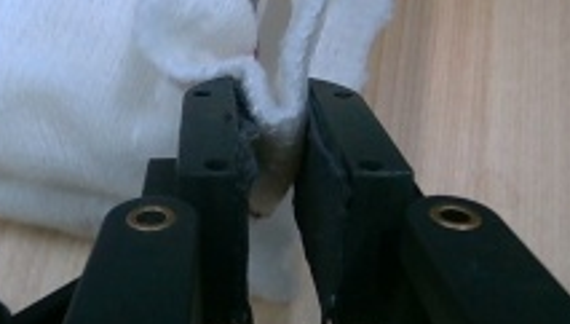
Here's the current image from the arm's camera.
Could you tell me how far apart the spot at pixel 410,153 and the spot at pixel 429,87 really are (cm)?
Approximately 1.9 centimeters.
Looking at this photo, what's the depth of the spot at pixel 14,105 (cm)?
About 9.5 centimeters.
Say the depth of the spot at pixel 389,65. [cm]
I'd estimate 14.9 centimeters.
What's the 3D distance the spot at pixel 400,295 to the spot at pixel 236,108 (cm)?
About 3.7 centimeters apart.
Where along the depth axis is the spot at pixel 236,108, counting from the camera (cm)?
Looks like 9.3 centimeters.
